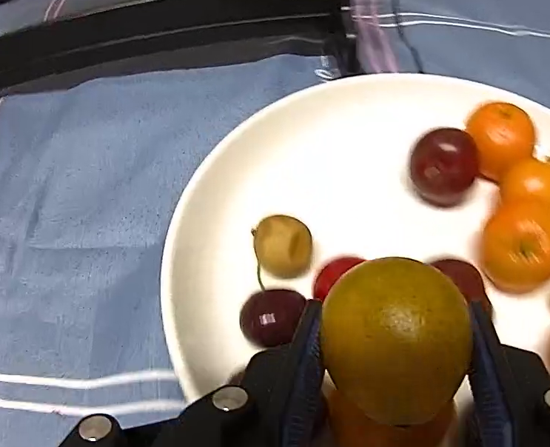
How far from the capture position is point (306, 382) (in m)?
0.097

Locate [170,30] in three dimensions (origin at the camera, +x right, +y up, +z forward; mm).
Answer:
(-81, 134, 302)

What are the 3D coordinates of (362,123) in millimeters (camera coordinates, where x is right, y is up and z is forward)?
(49, 57, 254)

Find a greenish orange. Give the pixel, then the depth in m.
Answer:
(397, 337), 0.095 m

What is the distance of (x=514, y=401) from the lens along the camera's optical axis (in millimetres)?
72

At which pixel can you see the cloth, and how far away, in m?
[28, 233], 0.247 m

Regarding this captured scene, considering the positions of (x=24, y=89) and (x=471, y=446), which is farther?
(x=24, y=89)

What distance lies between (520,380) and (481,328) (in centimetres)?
2.3

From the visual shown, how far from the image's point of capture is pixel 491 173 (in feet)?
0.740

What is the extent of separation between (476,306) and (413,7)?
35.7cm

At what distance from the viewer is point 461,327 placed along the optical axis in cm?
9.8

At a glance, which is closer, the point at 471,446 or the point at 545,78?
the point at 471,446

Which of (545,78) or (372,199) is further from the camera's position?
(545,78)

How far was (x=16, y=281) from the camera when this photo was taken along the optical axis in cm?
22.7

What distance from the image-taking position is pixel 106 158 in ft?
0.918

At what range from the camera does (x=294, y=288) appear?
0.207 m

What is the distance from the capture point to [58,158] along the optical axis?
0.282 metres

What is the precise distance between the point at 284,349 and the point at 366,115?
0.185m

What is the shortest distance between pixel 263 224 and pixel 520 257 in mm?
112
